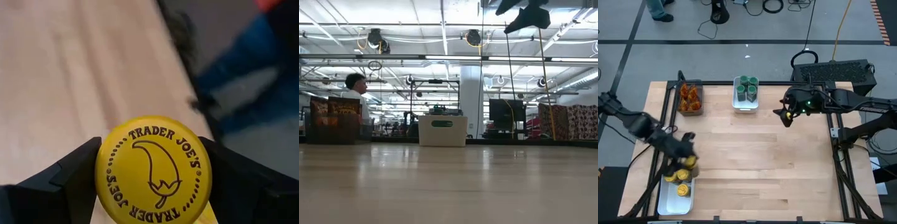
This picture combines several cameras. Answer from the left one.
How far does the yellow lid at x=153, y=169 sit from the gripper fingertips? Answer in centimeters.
3.0 cm.
